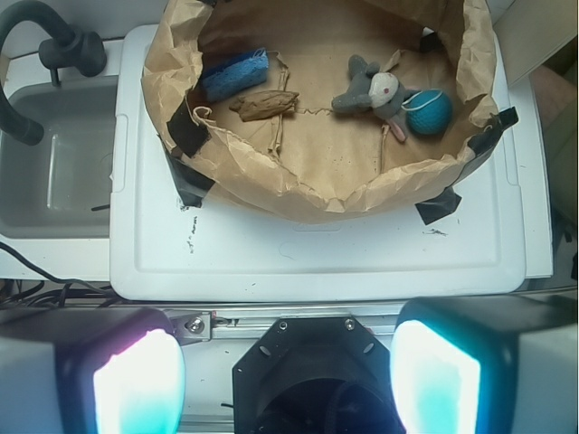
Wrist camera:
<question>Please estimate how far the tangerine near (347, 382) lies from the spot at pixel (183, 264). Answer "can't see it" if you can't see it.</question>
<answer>can't see it</answer>
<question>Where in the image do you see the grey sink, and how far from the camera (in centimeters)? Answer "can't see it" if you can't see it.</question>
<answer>(54, 173), 33.1 cm</answer>
